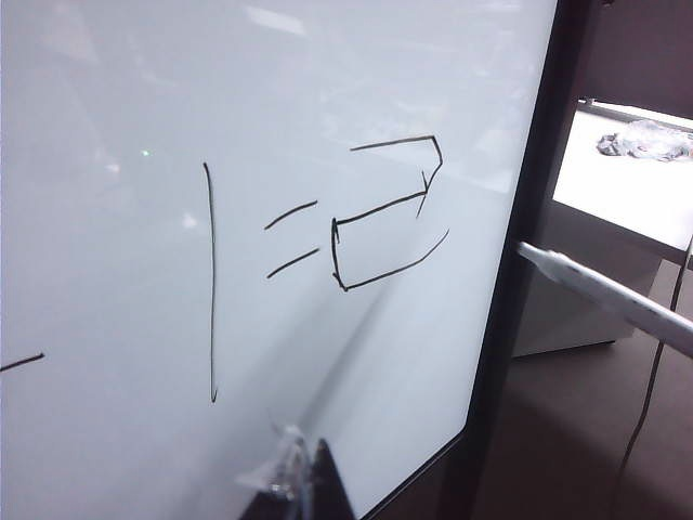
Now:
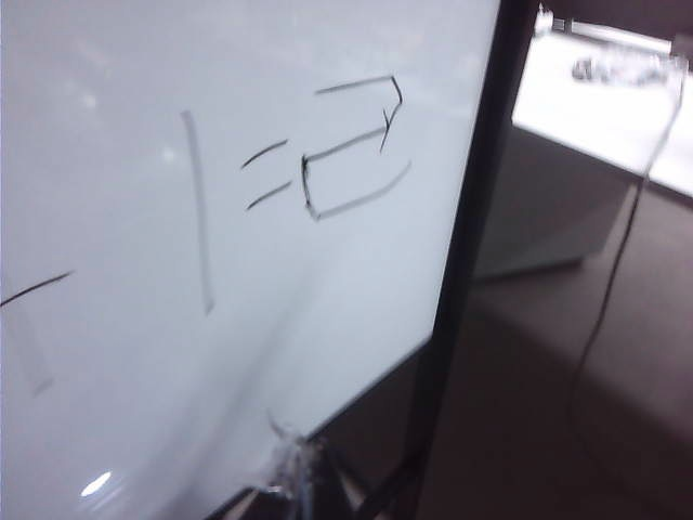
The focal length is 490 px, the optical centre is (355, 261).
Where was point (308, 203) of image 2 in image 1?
[335, 272]
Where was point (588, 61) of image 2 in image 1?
[613, 136]
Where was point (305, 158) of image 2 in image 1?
[336, 222]
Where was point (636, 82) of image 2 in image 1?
[664, 159]
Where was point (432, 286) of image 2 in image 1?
[467, 370]
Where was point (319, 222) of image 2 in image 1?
[347, 295]
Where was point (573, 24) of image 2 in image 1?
[593, 102]
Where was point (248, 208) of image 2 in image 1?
[268, 277]
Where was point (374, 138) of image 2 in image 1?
[411, 201]
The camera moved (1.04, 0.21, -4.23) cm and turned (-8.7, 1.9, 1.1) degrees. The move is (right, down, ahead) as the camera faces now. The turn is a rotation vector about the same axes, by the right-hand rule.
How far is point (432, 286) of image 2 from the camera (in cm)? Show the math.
Match in image 1: (467, 370)
Lens distortion: small
With the camera's turn undone = (467, 370) rotated by (8.7, -1.9, -1.1) degrees = (449, 291)
Disparity in x = 449 − 432 = 17 px
Pixels from centre = 449 − 355 = 94 px
Depth = (focal length × move right − pixels from centre × move ahead) ÷ disparity = (490 × 1.04 − 94 × (-4.23)) ÷ 17 = (509.6 − (-397.62)) ÷ 17 = 907.22 ÷ 17 = 53.4 cm
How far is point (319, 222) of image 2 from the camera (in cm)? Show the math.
Match in image 1: (347, 295)
Lens distortion: small
With the camera's turn undone = (347, 295) rotated by (8.7, -1.9, -1.1) degrees = (331, 221)
Disparity in x = 331 − 319 = 12 px
Pixels from centre = 331 − 355 = -24 px
Depth = (focal length × move right − pixels from centre × move ahead) ÷ disparity = (490 × 1.04 − (-24) × (-4.23)) ÷ 12 = (509.6 − 101.52) ÷ 12 = 408.08 ÷ 12 = 34.0 cm
